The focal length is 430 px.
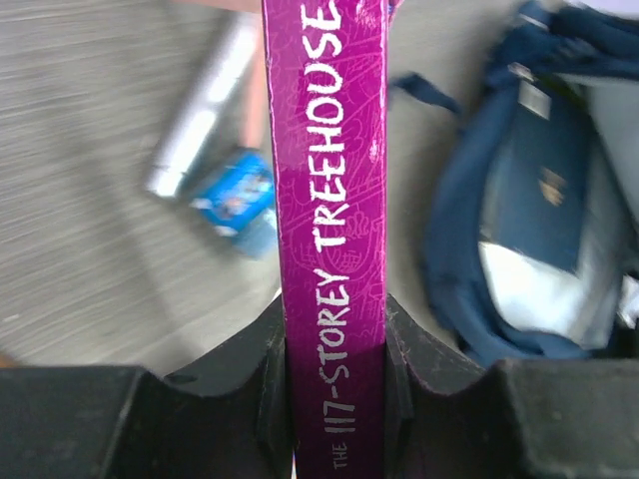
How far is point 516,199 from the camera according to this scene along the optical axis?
1.541 ft

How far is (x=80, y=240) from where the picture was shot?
33.4 cm

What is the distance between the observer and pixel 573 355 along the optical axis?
18.05 inches

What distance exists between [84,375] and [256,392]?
4.0 centimetres

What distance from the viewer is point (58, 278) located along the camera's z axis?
324 mm

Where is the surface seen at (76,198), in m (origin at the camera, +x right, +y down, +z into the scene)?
(-0.184, -0.031, 0.336)

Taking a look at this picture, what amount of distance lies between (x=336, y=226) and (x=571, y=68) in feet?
1.463

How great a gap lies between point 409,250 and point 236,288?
0.195 metres

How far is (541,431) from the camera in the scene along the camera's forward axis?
0.098ft

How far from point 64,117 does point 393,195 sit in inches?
12.14

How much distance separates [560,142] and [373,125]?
0.525 metres

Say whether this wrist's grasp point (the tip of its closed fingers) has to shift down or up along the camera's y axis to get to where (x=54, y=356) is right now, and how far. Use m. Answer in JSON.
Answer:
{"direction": "down", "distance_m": 0.065}

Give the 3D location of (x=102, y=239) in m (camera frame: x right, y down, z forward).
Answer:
(-0.166, 0.000, 0.340)

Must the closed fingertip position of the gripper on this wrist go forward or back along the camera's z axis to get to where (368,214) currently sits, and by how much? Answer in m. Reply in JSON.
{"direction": "back", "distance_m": 0.061}

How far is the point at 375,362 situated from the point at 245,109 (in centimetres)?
35.0

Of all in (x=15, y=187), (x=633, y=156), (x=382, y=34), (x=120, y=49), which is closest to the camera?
(x=382, y=34)

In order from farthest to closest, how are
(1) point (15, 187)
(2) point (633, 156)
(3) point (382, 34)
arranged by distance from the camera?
(2) point (633, 156), (1) point (15, 187), (3) point (382, 34)

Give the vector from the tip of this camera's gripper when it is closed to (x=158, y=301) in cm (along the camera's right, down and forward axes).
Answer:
(-13.4, 3.1, 20.3)

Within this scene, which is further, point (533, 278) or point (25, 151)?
point (533, 278)

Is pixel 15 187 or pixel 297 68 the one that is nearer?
pixel 297 68

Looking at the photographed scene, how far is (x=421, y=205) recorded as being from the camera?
48.4cm

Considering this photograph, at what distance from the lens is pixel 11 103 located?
32.4cm

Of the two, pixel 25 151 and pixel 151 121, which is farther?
pixel 151 121

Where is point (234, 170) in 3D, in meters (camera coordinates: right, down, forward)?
(-0.063, -0.052, 0.328)

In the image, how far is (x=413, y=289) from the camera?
46.1cm

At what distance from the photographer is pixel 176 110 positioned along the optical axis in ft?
1.233

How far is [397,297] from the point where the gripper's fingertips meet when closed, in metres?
0.314
